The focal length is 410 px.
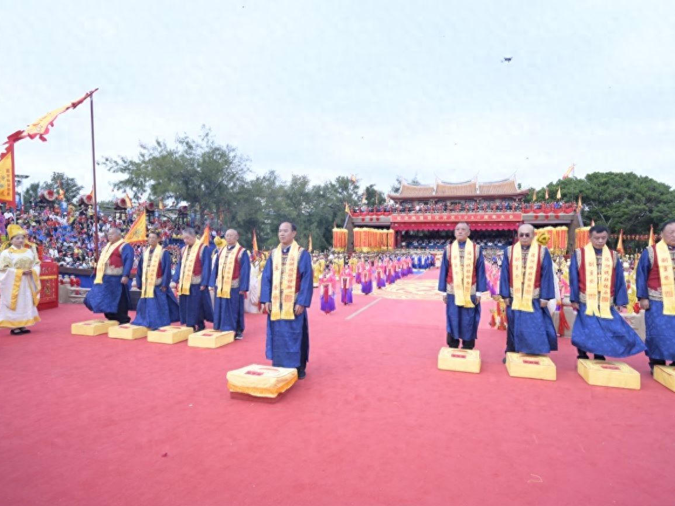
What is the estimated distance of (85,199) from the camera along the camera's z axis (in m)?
20.2

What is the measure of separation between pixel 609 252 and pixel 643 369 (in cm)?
133

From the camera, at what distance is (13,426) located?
2.92 m

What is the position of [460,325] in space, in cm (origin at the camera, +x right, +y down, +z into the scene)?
(143, 84, 473)

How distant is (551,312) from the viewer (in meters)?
5.88

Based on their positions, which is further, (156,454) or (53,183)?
(53,183)

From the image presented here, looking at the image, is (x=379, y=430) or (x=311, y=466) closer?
(x=311, y=466)

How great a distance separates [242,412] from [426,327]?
4.09 meters

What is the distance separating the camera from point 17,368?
4.29 metres

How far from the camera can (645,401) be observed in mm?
3387

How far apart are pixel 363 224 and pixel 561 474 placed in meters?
29.5

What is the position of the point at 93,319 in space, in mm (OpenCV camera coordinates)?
(-3908, 1066, 6678)

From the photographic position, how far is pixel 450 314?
15.6 ft

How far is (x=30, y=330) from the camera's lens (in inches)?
241

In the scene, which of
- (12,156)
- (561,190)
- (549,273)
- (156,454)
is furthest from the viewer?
(561,190)

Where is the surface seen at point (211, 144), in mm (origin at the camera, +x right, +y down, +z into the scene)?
(-7316, -6310, 24152)

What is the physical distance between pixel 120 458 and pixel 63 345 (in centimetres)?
348

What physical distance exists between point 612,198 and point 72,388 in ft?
122

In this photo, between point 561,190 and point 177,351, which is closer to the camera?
point 177,351

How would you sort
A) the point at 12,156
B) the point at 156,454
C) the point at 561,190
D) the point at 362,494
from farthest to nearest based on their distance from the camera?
1. the point at 561,190
2. the point at 12,156
3. the point at 156,454
4. the point at 362,494

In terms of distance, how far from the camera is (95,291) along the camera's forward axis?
239 inches

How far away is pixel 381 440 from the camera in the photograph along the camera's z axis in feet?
8.88

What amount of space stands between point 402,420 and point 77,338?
190 inches
